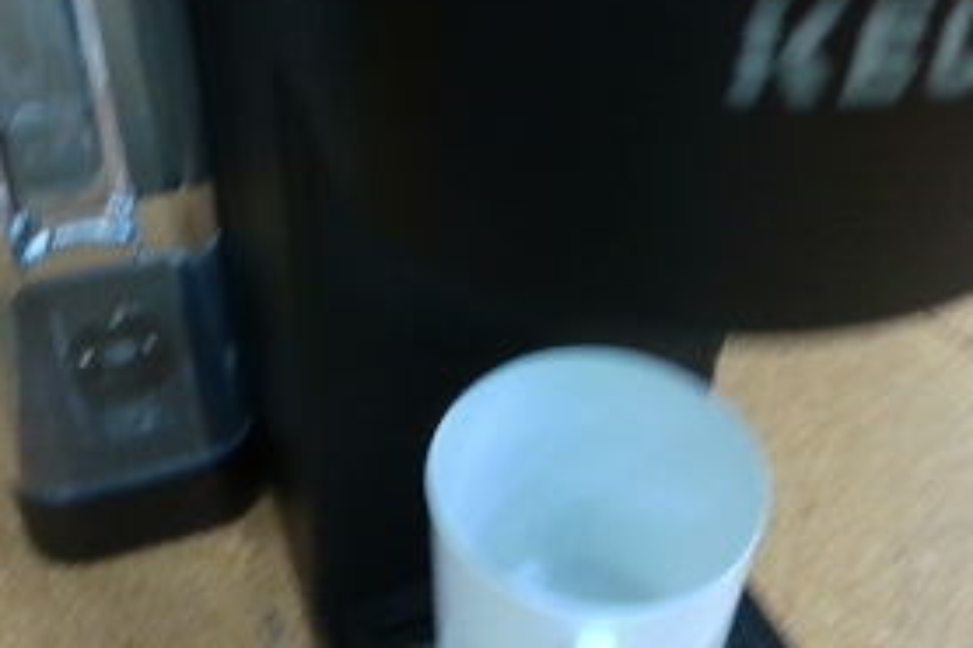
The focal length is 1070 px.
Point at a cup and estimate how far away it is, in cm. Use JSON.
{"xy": [600, 492], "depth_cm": 28.1}
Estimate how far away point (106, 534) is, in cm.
34.0
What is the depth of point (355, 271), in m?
0.235
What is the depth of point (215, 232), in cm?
30.3
